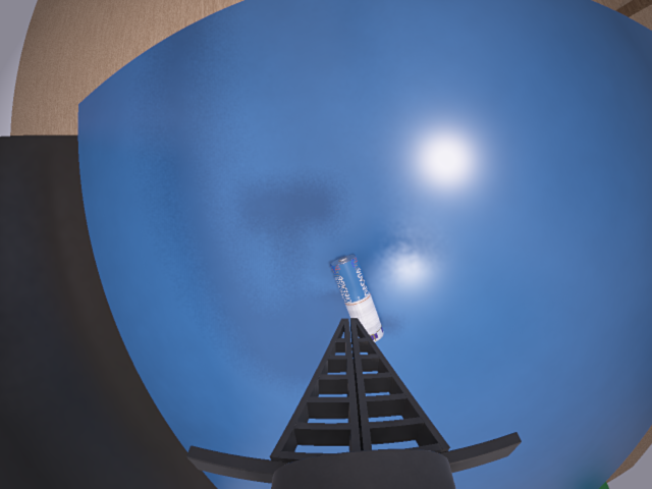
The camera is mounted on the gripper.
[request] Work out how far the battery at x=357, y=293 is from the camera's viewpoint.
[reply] The distance between the camera and the battery at x=357, y=293 comes out to 19.4 centimetres.
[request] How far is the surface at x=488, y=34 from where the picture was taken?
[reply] The range from the camera to the surface at x=488, y=34 is 14.3 centimetres.
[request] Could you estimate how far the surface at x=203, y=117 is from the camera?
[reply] The surface at x=203, y=117 is at a depth of 20.4 centimetres.
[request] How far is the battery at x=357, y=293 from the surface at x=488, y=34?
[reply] As the crow flies, the battery at x=357, y=293 to the surface at x=488, y=34 is 24.0 centimetres.
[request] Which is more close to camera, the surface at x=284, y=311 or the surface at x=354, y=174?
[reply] Comparing how far the surface at x=284, y=311 and the surface at x=354, y=174 are from the camera, the nearer is the surface at x=354, y=174.
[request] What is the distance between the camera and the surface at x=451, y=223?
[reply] The image puts the surface at x=451, y=223 at a depth of 18.8 centimetres.
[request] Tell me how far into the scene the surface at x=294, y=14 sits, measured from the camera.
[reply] From the viewpoint of this photo, the surface at x=294, y=14 is 16.8 centimetres away.
